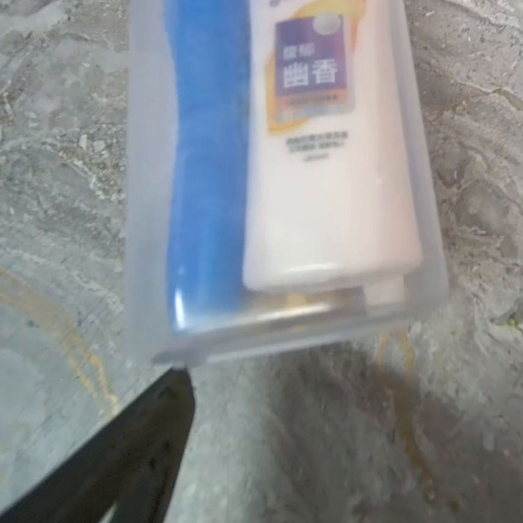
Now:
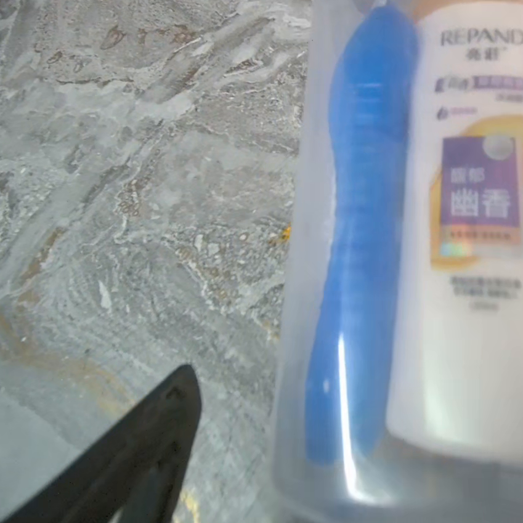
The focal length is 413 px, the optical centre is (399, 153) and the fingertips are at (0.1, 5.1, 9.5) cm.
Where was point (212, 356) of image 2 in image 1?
[106, 238]
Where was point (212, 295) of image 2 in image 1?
[102, 186]
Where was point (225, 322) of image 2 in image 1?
[117, 207]
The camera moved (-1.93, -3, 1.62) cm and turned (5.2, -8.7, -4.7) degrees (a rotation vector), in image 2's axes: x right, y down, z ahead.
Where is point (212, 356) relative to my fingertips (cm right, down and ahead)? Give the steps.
Match in image 1: (106, 238)
Lens distortion: small
Without the rotation = (106, 238) rotated by (-5.2, 8.7, 4.7) degrees = (180, 248)
Parallax in y = 248 - 356 = -108 px
Pixels from centre = 248 - 153 = 95 px
Depth = (focal length · move down - pixels from centre · move ahead) / parallax = (413 · (-3) - 95 · 1.62) / (-108) = (-1239 - 153.9) / (-108) = -1392.9 / (-108) = 12.9 cm
Right of the camera ≈ -5.8 cm
Down from the camera ≈ 5.9 cm
Offset = (right, down, depth) - fingertips = (-5.8, 5.9, 12.9) - (0.1, 5.1, 9.5) = (-5.9, 0.8, 3.4) cm
Would closing now pinch that exact spot? no
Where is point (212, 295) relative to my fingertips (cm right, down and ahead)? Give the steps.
Match in image 1: (102, 186)
Lens distortion: small, but non-square pixels can throw off triangulation
Depth ≈ 14.8 cm
Right of the camera ≈ -6.7 cm
Down from the camera ≈ 4.8 cm
Offset = (right, down, depth) - fingertips = (-6.7, 4.8, 14.8) - (0.1, 5.1, 9.5) = (-6.8, -0.3, 5.3) cm
Would closing now pinch that exact spot? no
